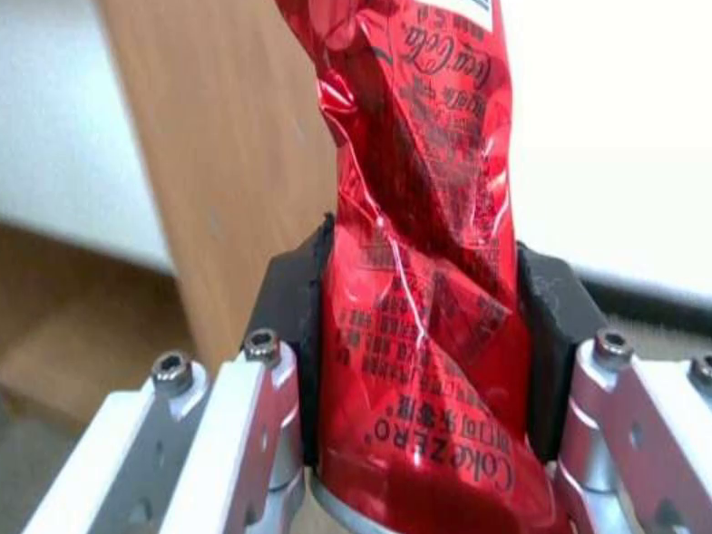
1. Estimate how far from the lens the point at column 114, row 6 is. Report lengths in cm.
Depth: 24.6 centimetres.
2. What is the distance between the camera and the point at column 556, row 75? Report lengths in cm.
It's about 52.7 centimetres away.
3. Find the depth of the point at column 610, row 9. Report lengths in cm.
The depth is 47.5 centimetres.
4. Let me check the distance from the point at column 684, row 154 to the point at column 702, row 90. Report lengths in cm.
~5.9 centimetres
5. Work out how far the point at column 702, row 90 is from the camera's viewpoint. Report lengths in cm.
47.2 centimetres, roughly.
